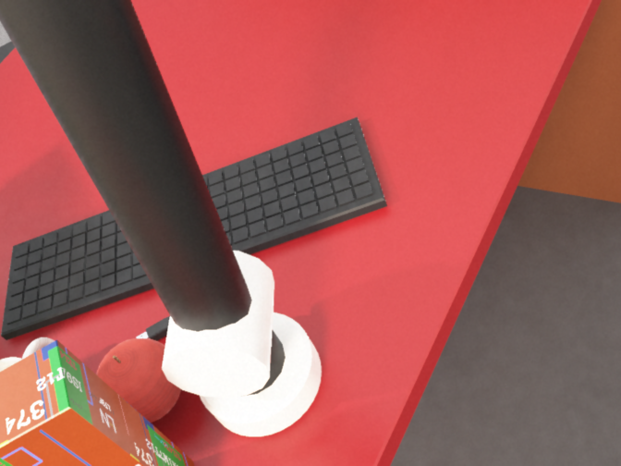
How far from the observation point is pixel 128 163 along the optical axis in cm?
40.6

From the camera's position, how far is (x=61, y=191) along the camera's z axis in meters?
0.930

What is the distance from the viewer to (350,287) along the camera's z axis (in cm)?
69.9

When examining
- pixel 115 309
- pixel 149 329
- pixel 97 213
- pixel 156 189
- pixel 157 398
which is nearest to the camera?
pixel 156 189

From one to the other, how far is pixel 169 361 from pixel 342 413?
0.159 metres

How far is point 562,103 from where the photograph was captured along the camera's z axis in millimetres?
1533

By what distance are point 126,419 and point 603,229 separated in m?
1.379

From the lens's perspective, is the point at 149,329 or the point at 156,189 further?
the point at 149,329

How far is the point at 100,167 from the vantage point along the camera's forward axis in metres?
0.411

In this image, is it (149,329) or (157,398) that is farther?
(149,329)

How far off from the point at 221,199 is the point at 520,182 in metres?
1.160

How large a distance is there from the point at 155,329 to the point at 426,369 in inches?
10.47

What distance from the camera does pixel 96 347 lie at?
0.753m

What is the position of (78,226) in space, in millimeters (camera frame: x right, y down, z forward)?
(-269, -8, 852)

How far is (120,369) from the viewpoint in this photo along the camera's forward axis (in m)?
0.634

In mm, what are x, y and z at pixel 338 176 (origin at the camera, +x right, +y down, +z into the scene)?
(29, -58, 768)

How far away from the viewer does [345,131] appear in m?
0.806

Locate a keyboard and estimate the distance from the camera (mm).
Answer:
(247, 208), 782 mm

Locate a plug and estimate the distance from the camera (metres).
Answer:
(156, 330), 0.725 metres
